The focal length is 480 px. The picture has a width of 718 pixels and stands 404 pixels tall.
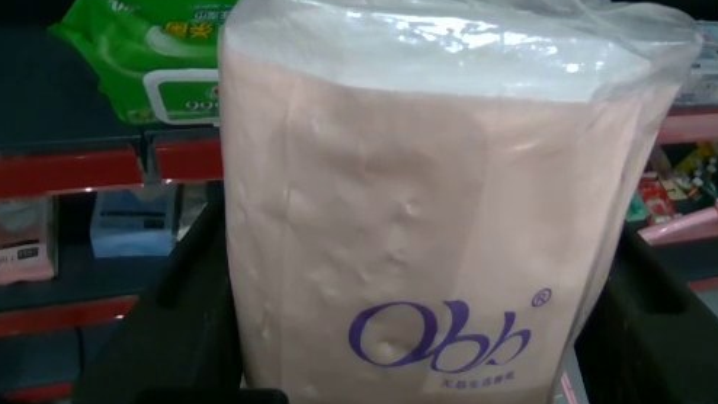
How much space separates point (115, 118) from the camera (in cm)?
41.1

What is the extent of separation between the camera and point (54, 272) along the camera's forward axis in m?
0.721

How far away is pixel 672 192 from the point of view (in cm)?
94.8

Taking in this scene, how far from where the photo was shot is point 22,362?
3.306ft

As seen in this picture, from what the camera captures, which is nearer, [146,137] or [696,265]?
[146,137]

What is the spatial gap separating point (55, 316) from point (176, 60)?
1.918 ft

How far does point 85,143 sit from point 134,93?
0.257 feet

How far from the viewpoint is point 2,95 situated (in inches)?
16.08

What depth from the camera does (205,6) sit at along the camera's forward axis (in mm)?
352

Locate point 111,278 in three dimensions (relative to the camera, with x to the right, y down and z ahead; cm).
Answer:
(-38.2, 11.7, 74.4)

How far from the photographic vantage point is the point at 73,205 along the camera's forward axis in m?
0.769

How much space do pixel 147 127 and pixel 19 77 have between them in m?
0.128

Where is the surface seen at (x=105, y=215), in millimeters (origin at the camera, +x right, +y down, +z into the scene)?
(-393, 21, 746)

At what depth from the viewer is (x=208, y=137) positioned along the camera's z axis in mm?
408

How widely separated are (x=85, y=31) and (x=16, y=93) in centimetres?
13.7

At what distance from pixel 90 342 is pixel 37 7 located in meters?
0.786

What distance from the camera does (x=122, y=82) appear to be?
347mm

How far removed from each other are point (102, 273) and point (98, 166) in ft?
1.323

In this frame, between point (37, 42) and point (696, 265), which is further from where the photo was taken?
point (696, 265)

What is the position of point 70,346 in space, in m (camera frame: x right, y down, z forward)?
(-0.611, 0.306, 1.028)
